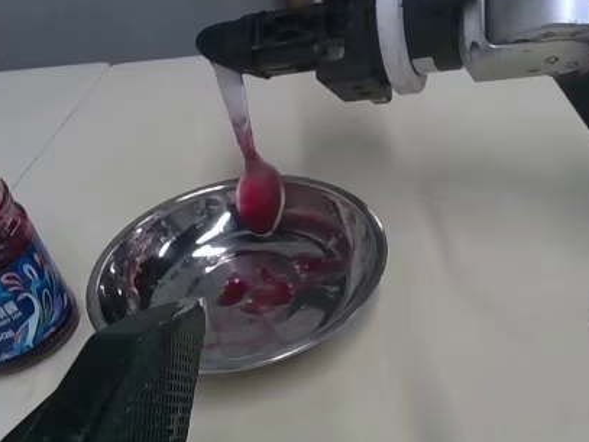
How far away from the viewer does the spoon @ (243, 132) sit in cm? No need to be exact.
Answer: roughly 30 cm
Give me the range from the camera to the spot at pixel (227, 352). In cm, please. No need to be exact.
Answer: roughly 25 cm
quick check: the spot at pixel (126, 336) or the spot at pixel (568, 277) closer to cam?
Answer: the spot at pixel (126, 336)
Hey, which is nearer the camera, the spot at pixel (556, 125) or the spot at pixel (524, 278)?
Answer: the spot at pixel (524, 278)
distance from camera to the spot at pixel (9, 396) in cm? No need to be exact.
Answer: roughly 26 cm
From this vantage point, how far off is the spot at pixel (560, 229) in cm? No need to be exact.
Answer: roughly 29 cm
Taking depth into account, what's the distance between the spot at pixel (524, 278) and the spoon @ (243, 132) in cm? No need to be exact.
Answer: roughly 16 cm
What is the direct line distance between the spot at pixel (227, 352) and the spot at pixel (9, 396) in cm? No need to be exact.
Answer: roughly 10 cm
